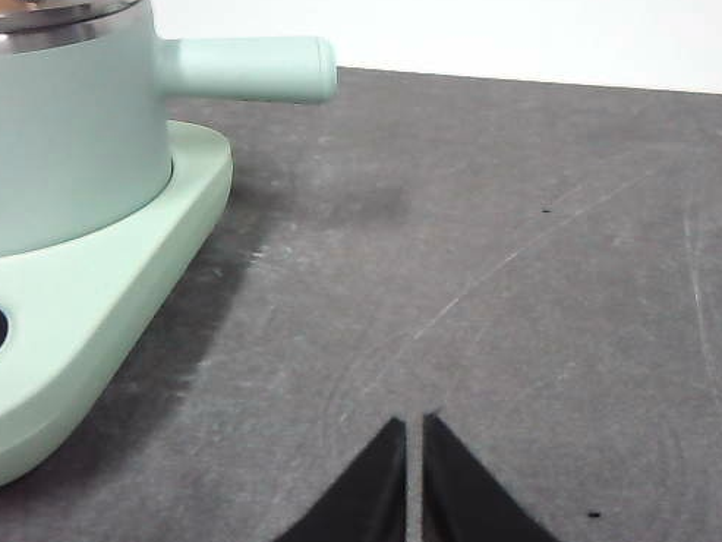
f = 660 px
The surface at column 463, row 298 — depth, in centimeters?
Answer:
35.9 cm
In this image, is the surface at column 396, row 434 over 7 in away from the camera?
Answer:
no
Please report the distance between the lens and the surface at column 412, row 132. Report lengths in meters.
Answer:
0.560 m
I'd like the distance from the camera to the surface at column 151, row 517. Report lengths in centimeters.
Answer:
24.3 cm
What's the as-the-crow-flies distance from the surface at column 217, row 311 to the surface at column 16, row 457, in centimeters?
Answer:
13.5 cm
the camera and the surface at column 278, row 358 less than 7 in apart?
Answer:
no
